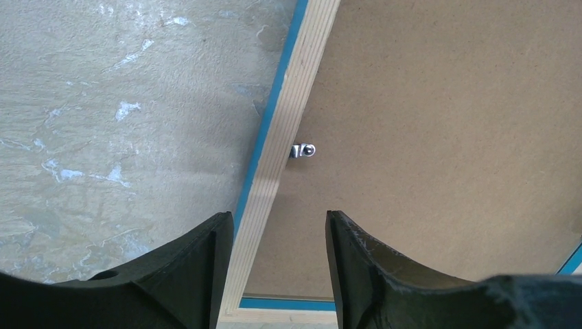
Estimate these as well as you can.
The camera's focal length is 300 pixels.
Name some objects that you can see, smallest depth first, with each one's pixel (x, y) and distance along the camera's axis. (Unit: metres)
small metal bracket: [300, 149], 0.168 m
blue wooden frame: [269, 303], 0.214 m

